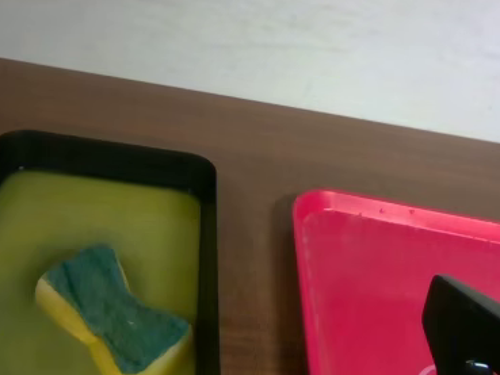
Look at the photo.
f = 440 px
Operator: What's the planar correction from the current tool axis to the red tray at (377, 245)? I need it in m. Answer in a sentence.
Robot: To center the red tray at (377, 245) on the tool axis, the gripper moves 0.147 m right and 0.178 m down.
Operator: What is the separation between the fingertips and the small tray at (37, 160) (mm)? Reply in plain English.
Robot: Straight-line range from the fingertips to the small tray at (37, 160): 334 mm.
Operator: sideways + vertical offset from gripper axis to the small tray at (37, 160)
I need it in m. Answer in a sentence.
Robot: Aligning the claw with the small tray at (37, 160) in gripper coordinates takes 0.155 m left and 0.111 m down.
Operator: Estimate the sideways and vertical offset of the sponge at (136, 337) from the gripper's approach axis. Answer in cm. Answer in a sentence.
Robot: The sideways and vertical offset from the gripper's axis to the sponge at (136, 337) is 4.2 cm left and 13.2 cm down.
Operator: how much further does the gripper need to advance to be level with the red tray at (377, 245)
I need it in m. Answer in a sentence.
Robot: Measured along the approach axis, the fingertips are short of the red tray at (377, 245) by 0.240 m.
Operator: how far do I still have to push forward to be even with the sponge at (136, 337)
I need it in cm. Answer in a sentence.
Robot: For the fingertips to be even with the sponge at (136, 337), the arm must advance 10.3 cm.
